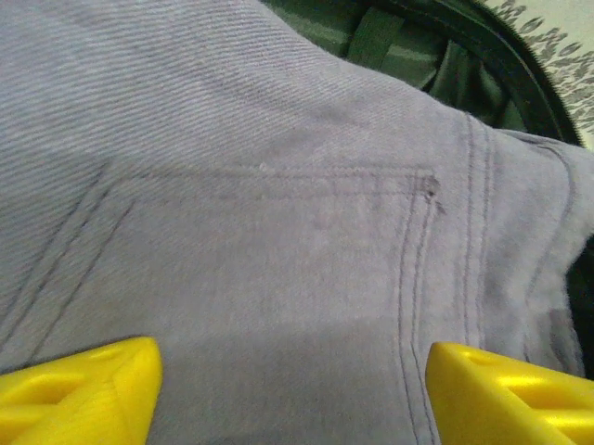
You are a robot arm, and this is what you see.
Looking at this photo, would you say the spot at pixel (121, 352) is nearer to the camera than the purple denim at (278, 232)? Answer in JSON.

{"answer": true}

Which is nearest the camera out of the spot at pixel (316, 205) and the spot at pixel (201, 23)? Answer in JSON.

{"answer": "spot at pixel (201, 23)"}

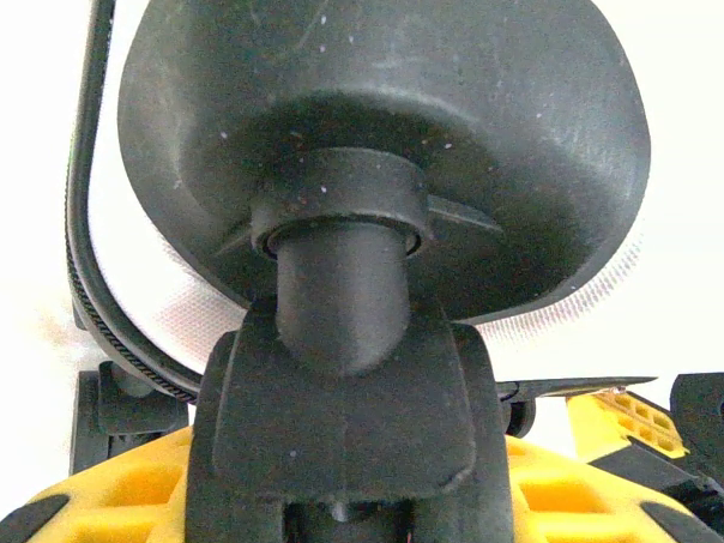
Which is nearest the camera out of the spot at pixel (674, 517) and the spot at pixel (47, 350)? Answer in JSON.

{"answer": "spot at pixel (674, 517)"}

